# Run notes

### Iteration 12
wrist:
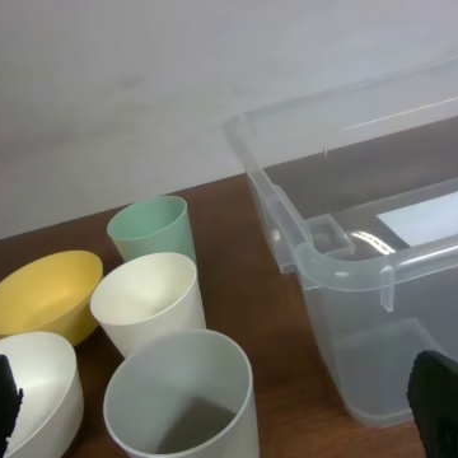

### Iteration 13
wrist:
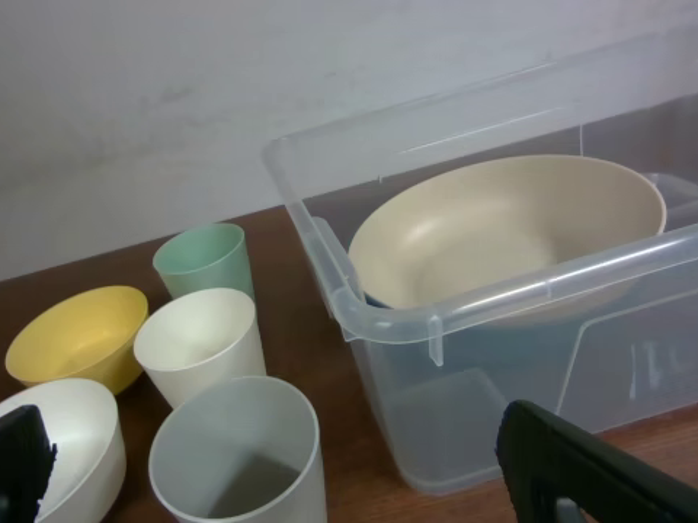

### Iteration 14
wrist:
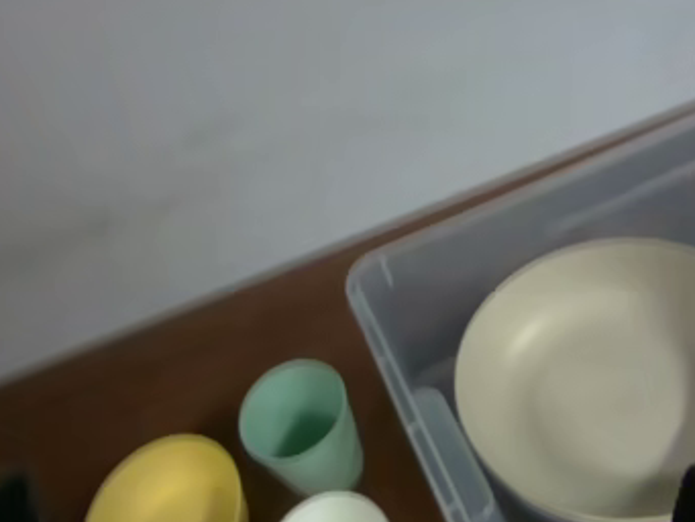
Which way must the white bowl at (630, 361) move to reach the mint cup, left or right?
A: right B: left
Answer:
B
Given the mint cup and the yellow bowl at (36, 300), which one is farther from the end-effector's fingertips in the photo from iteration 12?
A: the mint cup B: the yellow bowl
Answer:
B
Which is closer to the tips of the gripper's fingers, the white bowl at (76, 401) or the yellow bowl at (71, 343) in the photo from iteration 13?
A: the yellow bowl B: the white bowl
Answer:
B
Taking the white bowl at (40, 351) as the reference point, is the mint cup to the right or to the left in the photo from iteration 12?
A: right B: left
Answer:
A
